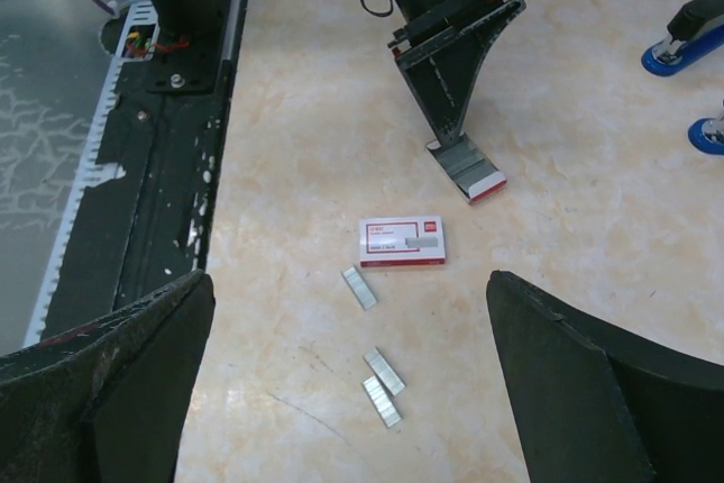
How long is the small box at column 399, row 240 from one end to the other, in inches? 2.7 inches
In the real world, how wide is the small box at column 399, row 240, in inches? 1.6 inches
